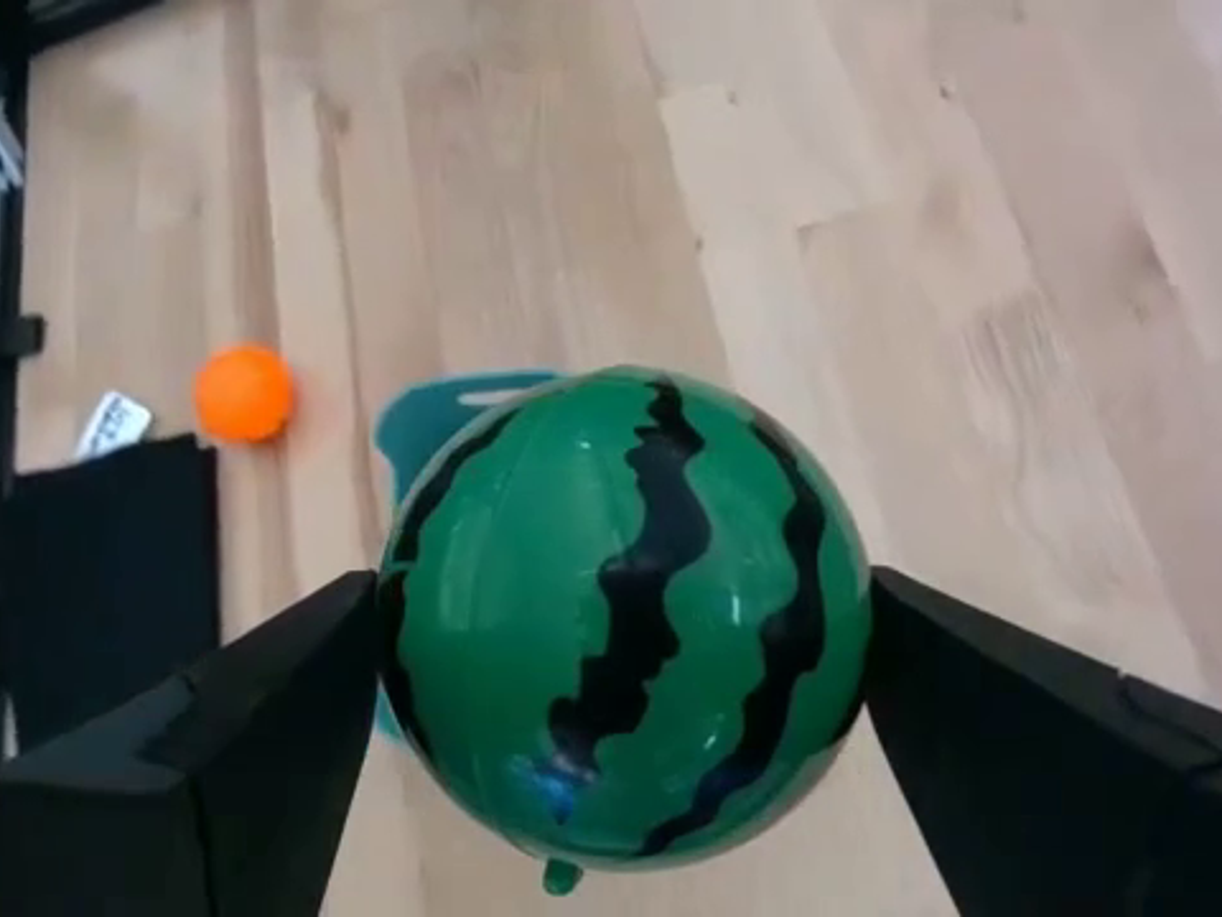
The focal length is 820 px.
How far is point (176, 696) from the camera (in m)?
0.07
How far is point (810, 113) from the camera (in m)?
0.41
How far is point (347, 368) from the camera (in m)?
0.45
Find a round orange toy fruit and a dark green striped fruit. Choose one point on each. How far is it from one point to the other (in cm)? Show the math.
Round orange toy fruit: pixel (240, 390), depth ≈ 42.1 cm
Dark green striped fruit: pixel (625, 607), depth ≈ 7.7 cm
Gap in the image plane ≈ 16.7 cm
Depth gap = 42.1 − 7.7 = 34.4 cm
Distance = √(gap in the image plane² + depth gap²) = √(16.7² + 34.4²) = 38.2 cm
